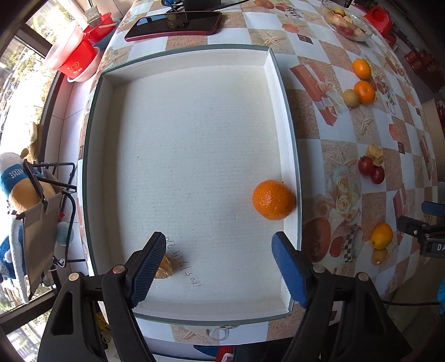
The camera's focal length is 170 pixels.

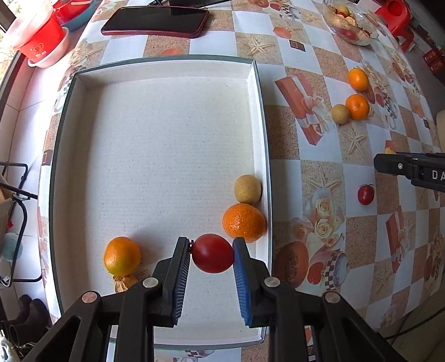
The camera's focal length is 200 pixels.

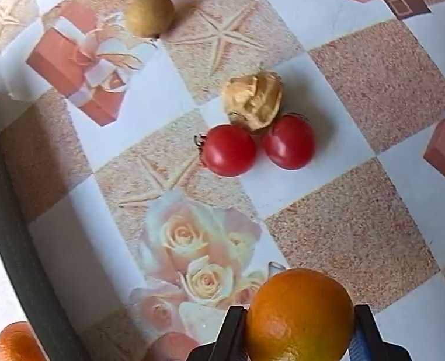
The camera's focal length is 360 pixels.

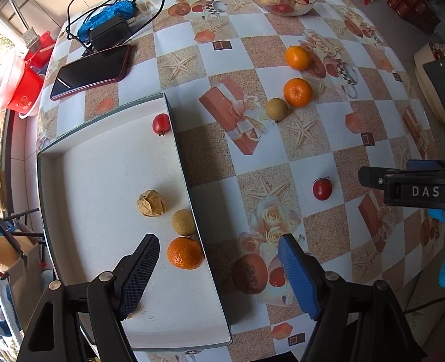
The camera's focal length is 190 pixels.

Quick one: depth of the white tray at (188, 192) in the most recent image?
178 mm.
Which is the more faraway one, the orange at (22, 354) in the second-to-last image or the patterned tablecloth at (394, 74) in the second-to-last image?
The patterned tablecloth.
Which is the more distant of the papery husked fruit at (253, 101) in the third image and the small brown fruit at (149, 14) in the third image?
The small brown fruit.
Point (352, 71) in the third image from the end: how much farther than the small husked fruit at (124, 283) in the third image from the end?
79 mm.
